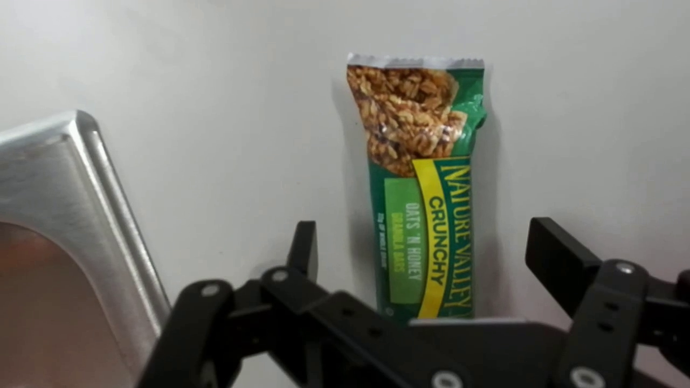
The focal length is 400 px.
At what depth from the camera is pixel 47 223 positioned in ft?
0.598

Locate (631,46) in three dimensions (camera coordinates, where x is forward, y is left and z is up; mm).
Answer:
(162, -115, 61)

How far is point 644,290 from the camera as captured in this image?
107 millimetres

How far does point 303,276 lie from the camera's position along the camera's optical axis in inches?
4.60

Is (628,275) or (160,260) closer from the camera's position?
(628,275)

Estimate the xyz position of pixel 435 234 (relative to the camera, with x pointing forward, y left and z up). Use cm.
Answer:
(16.0, -3.5, -1.6)

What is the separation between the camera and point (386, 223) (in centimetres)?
16.2

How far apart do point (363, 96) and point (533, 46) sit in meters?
0.074

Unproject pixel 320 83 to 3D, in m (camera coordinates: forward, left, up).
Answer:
(0.169, 0.012, 0.048)

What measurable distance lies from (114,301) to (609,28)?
250 millimetres

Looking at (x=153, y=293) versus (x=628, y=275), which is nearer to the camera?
(x=628, y=275)

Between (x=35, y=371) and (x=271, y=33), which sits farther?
(x=35, y=371)

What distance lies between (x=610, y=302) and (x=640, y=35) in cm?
12.5

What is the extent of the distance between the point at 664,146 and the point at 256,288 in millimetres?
177

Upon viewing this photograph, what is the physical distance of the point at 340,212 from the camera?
0.181 m

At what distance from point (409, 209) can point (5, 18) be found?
0.189 meters

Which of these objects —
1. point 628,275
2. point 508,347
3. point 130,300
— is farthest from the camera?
point 130,300

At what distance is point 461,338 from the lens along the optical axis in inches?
3.63

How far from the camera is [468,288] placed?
0.166m

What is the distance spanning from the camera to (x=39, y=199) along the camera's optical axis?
0.590ft

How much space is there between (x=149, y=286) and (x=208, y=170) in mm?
64

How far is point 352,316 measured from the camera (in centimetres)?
9.1

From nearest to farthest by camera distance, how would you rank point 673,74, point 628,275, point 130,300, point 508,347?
point 508,347 < point 628,275 < point 673,74 < point 130,300
